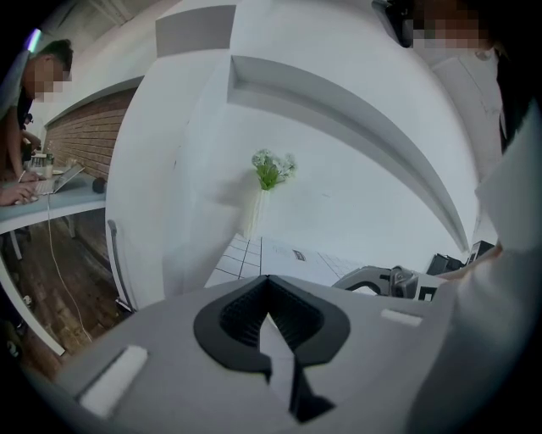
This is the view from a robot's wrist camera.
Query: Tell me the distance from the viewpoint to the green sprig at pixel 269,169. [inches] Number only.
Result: 16.8
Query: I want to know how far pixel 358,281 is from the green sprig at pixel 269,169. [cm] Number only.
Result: 39.9
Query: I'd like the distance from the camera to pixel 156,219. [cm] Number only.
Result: 36.6
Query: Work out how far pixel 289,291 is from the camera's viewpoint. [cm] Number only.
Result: 7.6
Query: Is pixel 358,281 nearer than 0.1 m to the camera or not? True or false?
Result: false
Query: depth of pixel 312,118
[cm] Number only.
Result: 51.0
